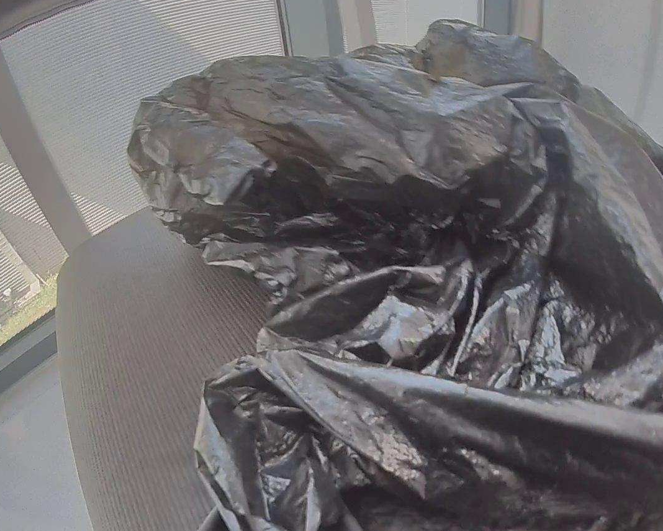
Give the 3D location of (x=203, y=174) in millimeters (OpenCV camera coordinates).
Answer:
(-47, -35, 113)

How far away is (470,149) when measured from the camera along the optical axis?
0.376 feet

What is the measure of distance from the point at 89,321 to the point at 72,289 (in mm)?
45

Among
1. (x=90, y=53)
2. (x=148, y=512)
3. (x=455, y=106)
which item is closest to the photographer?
(x=148, y=512)

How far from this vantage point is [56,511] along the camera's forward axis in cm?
33.2

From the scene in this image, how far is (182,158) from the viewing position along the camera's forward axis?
116 mm

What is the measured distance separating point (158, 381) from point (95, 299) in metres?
0.078

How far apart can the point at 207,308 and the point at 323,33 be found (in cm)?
88.1

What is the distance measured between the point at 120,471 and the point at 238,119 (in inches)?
5.55

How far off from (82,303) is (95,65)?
0.691m

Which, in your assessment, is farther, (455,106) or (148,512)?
(455,106)

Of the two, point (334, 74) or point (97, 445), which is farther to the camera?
point (334, 74)

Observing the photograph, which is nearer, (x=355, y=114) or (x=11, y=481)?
(x=355, y=114)

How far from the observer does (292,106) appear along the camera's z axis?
0.120m

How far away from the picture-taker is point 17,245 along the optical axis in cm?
50.8

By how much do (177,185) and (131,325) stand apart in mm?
70

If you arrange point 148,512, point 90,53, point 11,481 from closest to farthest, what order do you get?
point 148,512
point 11,481
point 90,53

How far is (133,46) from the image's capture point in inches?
22.03

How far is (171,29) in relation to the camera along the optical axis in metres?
0.606

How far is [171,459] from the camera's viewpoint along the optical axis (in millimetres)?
87

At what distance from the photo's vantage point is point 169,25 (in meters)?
0.598

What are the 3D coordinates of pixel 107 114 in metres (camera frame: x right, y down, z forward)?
(-0.484, -0.359, 0.582)

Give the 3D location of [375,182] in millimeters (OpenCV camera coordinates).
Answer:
(16, -30, 116)
